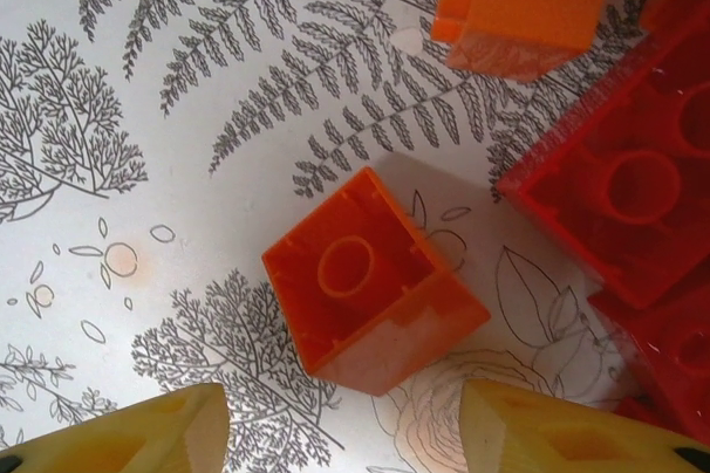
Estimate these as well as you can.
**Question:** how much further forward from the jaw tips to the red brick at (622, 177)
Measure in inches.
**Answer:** That'd be 0.6 in.

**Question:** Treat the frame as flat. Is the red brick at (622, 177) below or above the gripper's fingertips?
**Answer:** The red brick at (622, 177) appears above the gripper's fingertips in the frame.

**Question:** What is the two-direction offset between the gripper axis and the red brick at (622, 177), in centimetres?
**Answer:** The gripper should go 5.5 cm to the right and 4.3 cm up.

